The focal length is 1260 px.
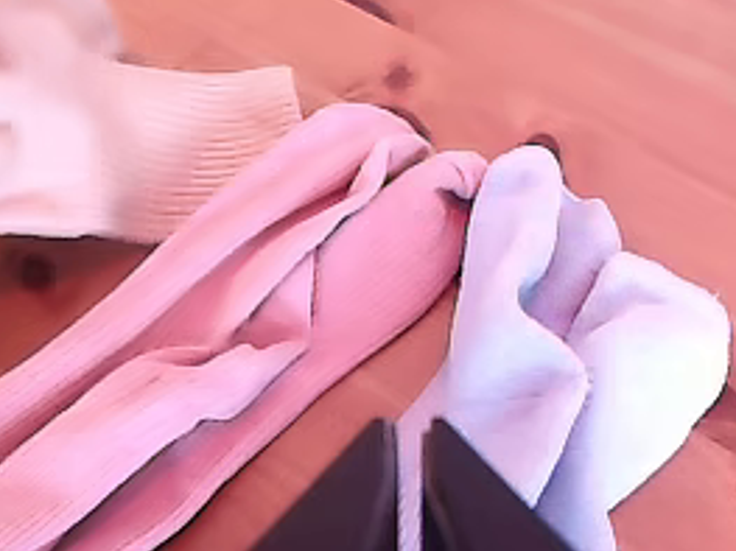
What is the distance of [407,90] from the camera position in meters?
0.487

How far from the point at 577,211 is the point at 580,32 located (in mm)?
119

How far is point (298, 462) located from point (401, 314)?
6.3cm

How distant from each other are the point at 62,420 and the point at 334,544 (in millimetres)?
274

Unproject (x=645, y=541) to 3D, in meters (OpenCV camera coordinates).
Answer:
(0.080, 0.076, 0.370)

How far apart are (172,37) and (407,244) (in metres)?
0.157

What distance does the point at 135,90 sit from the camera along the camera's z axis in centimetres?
44.2

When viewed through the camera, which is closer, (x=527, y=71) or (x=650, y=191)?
(x=650, y=191)

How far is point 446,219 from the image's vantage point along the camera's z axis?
0.418 metres

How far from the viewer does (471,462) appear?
120 millimetres

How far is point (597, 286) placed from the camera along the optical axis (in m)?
0.388

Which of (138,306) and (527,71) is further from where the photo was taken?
(527,71)

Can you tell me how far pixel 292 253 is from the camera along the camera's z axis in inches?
15.81

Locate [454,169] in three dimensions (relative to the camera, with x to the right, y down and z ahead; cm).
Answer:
(2.9, -3.5, 41.8)

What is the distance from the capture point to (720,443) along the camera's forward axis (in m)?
0.390

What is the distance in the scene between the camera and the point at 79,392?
383 mm

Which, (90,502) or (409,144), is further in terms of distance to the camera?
(409,144)
